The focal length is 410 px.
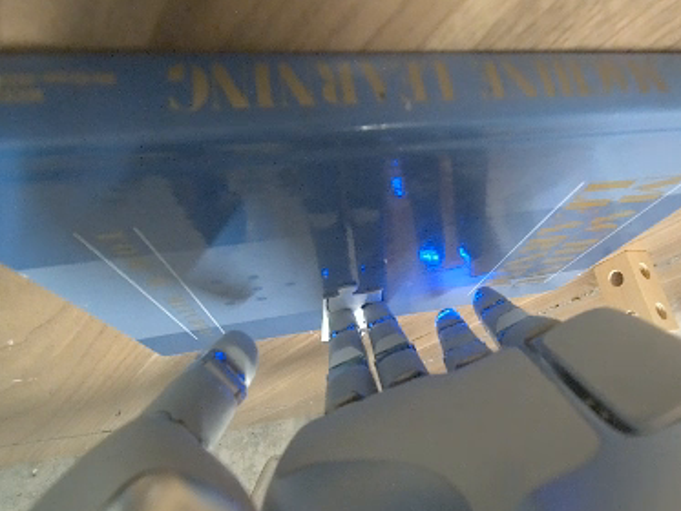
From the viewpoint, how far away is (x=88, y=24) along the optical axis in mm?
91

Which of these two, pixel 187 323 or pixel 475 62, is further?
pixel 187 323

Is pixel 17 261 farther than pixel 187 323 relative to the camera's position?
No

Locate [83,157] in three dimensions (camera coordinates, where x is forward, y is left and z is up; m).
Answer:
(0.091, 0.050, 0.018)

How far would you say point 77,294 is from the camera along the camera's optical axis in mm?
139

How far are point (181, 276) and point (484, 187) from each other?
0.100 m

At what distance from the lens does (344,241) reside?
138 mm

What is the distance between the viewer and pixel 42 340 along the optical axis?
234 mm

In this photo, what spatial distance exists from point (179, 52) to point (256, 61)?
1.6 centimetres

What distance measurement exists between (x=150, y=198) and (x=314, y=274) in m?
0.068

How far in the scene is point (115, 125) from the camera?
9.0 cm

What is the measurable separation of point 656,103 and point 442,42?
0.206 feet

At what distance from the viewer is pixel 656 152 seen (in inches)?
4.60

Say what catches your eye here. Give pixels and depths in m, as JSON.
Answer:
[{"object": "blue notebook", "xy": [338, 156], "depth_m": 0.100}]

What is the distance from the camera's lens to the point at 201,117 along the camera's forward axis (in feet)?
0.302

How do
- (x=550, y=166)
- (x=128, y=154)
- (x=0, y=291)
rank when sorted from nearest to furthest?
(x=128, y=154) → (x=550, y=166) → (x=0, y=291)

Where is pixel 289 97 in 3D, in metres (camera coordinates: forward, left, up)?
(0.095, 0.010, 0.032)

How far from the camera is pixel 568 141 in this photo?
0.349 ft
